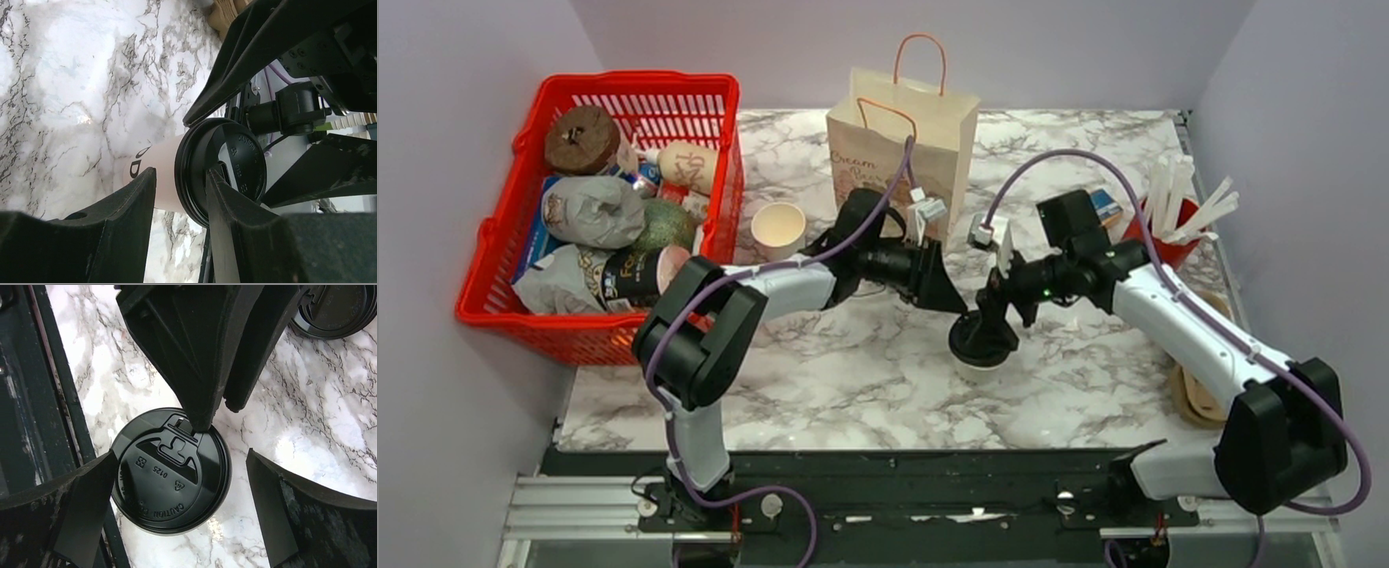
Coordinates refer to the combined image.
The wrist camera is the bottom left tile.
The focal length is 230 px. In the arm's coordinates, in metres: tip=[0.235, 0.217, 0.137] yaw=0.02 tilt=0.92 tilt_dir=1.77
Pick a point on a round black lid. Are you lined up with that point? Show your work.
Round black lid: pixel (171, 473)
Spot straight below the gripper: (182, 457)
Error right in the picture ≈ -0.008 m
Error up in the picture ≈ -0.011 m
Picture right, in the arm's axes = (cos(yaw), sin(yaw)) = (cos(0.02), sin(0.02)) = (1.000, 0.020)
Picture up, in the arm's axes = (-sin(yaw), cos(yaw)) = (-0.020, 1.000)
Move = error right × picture right + error up × picture up = -0.008 × (1.000, 0.020) + (-0.011) × (-0.020, 1.000) = (-0.008, -0.011) m
Goal = tip + move = (0.235, 0.217) + (-0.008, -0.011) = (0.227, 0.206) m
Distance to move = √((-0.008)² + (-0.011)²) = 0.014 m
Lined up (within 0.02 m)? 0.014 < 0.02, so yes
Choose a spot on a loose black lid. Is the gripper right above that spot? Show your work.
Loose black lid: pixel (336, 311)
Spot straight below the gripper: (182, 457)
Error right in the picture ≈ 0.134 m
Error up in the picture ≈ 0.137 m
Picture right, in the arm's axes = (cos(yaw), sin(yaw)) = (cos(0.02), sin(0.02)) = (1.000, 0.020)
Picture up, in the arm's axes = (-sin(yaw), cos(yaw)) = (-0.020, 1.000)
Move = error right × picture right + error up × picture up = 0.134 × (1.000, 0.020) + 0.137 × (-0.020, 1.000) = (0.131, 0.140) m
Goal = tip + move = (0.235, 0.217) + (0.131, 0.140) = (0.366, 0.357) m
Distance to move = √(0.131² + 0.140²) = 0.192 m
Lined up (within 0.02 m)? 0.192 ≥ 0.02, so no
